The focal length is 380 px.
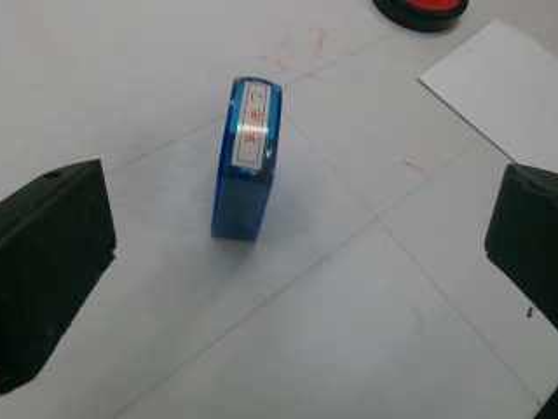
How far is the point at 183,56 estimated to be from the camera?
21.6 centimetres

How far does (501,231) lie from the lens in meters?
0.085

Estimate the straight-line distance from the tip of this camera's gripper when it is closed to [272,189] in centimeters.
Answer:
8.0

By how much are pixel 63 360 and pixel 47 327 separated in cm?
8.7

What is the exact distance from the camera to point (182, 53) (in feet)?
0.710

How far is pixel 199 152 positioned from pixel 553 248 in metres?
0.154

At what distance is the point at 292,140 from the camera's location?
0.202 m

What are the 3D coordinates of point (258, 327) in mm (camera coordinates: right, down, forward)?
(-8, 49, 157)

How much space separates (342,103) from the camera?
0.219 meters

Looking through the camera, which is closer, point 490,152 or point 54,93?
point 54,93

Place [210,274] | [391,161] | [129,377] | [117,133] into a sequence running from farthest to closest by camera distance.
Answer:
[391,161] > [117,133] > [210,274] > [129,377]

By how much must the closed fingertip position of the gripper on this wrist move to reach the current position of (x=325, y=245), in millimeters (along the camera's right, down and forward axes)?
(18, 21, 71)

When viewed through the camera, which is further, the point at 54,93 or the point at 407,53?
the point at 407,53

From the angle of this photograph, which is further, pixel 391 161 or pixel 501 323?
pixel 391 161

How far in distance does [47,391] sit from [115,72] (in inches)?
6.14

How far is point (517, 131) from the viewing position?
0.766ft

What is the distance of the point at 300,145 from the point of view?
20.2 centimetres

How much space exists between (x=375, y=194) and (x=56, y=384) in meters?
0.161

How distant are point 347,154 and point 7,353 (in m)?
0.174

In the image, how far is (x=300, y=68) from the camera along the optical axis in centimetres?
22.6

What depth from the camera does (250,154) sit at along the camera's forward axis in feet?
0.420

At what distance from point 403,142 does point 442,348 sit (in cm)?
11.0

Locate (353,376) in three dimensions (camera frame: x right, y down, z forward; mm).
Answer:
(30, 69, 155)

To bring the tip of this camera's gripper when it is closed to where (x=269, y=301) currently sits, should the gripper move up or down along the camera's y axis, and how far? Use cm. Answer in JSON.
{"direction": "down", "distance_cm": 4.4}

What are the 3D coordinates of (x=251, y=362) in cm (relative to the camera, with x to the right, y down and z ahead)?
(-1.1, 6.1, 15.1)

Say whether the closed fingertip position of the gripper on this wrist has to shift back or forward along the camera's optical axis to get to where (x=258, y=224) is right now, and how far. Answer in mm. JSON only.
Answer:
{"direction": "forward", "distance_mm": 50}

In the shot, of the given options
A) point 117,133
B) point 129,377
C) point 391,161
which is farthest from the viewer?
point 391,161
